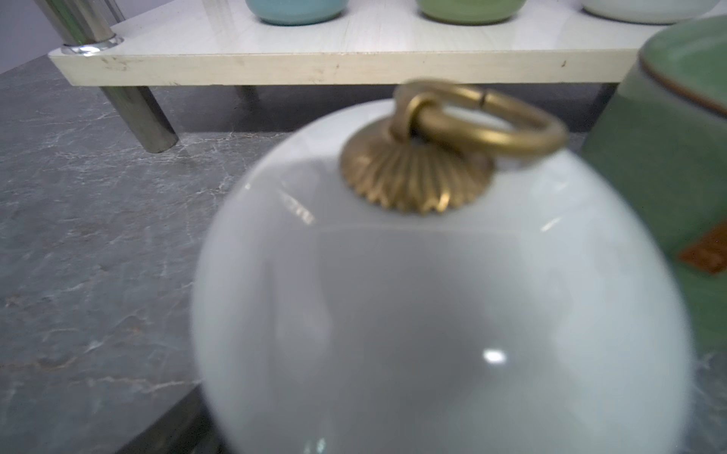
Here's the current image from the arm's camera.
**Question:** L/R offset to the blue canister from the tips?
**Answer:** 5.3 centimeters left

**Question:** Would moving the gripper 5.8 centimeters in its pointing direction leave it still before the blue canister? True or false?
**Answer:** true

